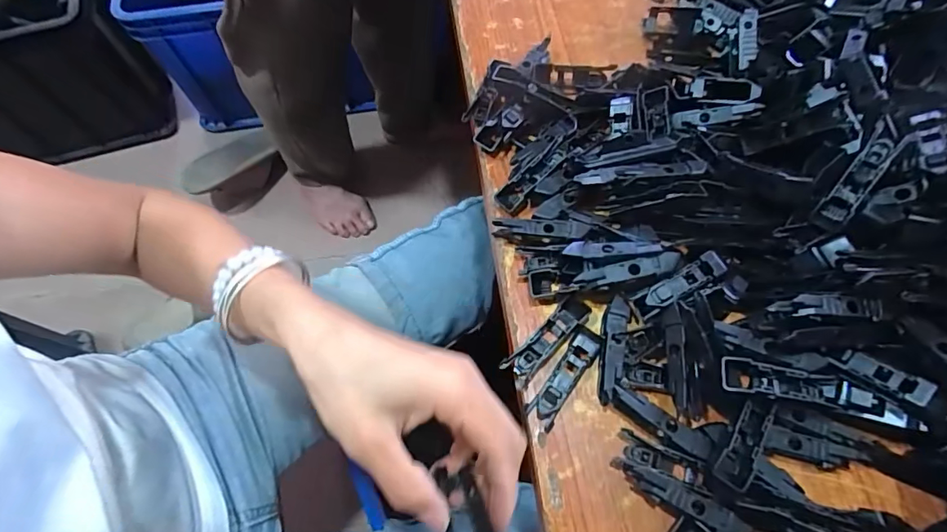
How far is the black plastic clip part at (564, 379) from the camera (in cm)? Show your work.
Opposite edges: (593, 331), (537, 419)
Real size ≈ 6.5 cm
Size in pixels = √((593 − 537)² + (419 − 331)²) = 104 px
Focal length ≈ 490 px
Distance from the camera = focal length × real size / size in pixels = 490 × 6.5 / 104 = 30.6 cm
